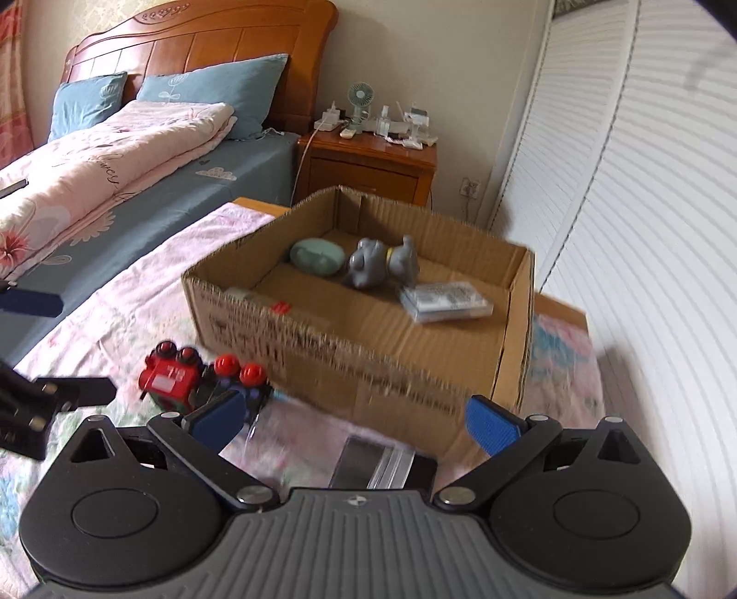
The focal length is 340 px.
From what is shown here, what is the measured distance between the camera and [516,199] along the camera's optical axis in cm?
113.4

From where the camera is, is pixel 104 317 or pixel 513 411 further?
pixel 104 317

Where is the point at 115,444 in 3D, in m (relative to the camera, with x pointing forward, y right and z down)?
(0.062, -0.057, 0.030)

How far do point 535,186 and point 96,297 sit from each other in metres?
1.17

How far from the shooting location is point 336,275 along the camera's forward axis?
35.5cm

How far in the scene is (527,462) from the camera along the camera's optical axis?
0.07 meters

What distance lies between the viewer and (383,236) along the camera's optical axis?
0.42 meters

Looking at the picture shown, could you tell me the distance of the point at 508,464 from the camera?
0.07 meters

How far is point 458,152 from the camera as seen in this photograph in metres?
1.33

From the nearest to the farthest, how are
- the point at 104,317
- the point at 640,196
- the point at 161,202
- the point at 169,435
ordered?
the point at 169,435
the point at 104,317
the point at 640,196
the point at 161,202

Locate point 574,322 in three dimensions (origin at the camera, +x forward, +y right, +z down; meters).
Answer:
(0.383, 0.283, 0.008)

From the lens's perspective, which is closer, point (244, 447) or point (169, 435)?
point (169, 435)

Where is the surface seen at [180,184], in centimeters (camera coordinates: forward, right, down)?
(74.7, -44.9, -33.5)

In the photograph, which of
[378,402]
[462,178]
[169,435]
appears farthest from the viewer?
[462,178]

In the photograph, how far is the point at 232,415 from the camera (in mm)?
117

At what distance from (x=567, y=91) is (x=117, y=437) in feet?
3.82

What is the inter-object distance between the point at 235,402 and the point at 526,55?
155.6cm

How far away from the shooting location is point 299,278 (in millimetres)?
344

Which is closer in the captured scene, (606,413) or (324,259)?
(324,259)

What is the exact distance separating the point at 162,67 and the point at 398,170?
4.061 feet

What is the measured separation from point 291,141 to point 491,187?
0.88 metres

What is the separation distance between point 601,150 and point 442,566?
77.1 centimetres

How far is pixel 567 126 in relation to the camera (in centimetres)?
71.5
